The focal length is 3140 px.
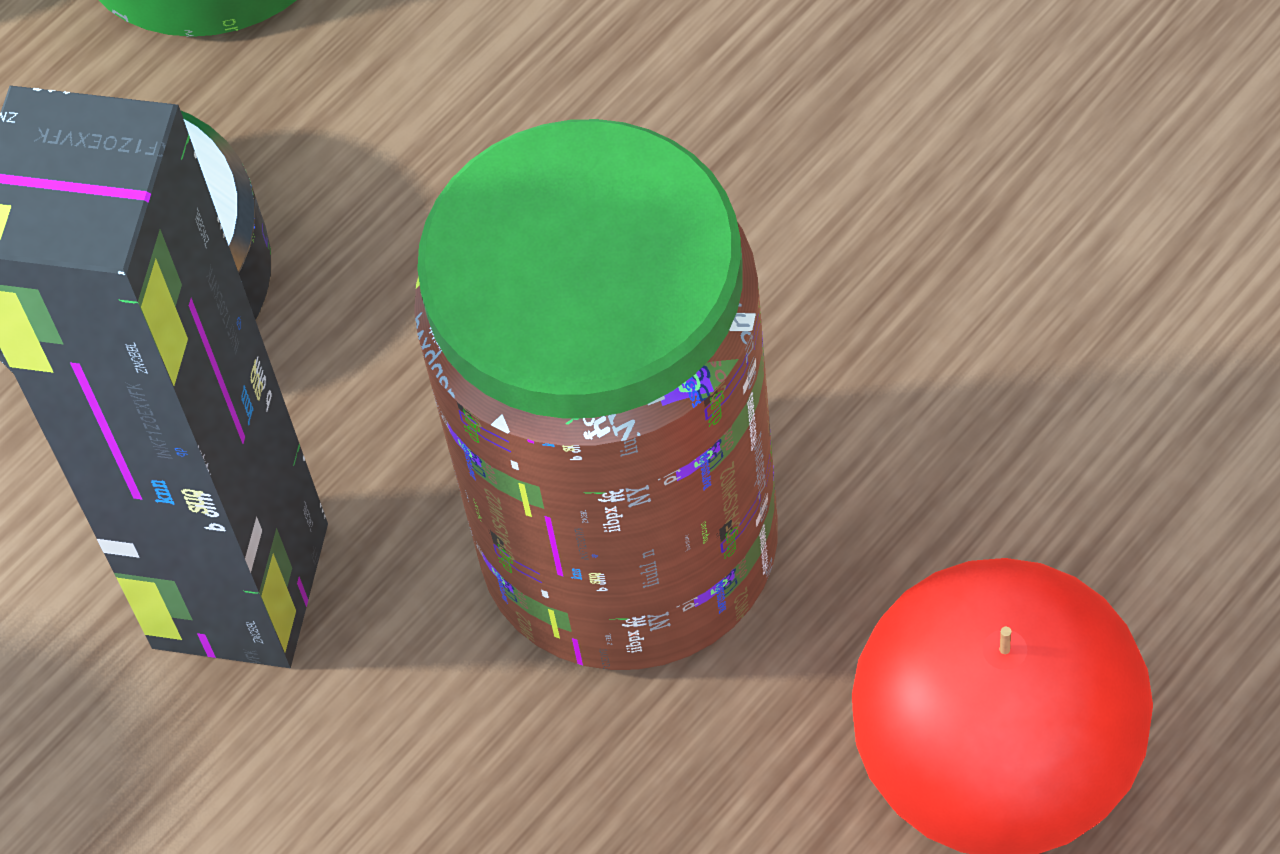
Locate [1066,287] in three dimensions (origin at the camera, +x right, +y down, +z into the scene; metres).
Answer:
(0.119, -0.039, 0.874)

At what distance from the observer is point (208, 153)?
0.875 metres

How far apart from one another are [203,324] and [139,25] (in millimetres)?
241

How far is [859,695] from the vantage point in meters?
0.770

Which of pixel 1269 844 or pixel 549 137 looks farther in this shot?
pixel 1269 844

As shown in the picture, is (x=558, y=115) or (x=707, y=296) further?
(x=558, y=115)

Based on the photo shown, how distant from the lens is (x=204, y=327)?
28.33 inches

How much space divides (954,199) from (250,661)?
9.36 inches

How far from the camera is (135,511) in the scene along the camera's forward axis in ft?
2.508

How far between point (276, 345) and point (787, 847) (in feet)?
0.686

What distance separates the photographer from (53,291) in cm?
67.3

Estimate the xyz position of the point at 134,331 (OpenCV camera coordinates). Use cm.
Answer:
(-11.0, -2.1, 68.2)

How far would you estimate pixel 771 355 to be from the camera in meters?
0.871

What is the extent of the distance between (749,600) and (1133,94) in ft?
0.651

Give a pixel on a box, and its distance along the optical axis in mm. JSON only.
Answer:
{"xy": [153, 374], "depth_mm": 698}

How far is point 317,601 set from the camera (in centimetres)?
84.5

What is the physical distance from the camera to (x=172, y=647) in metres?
0.837

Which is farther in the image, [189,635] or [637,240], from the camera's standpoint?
[189,635]
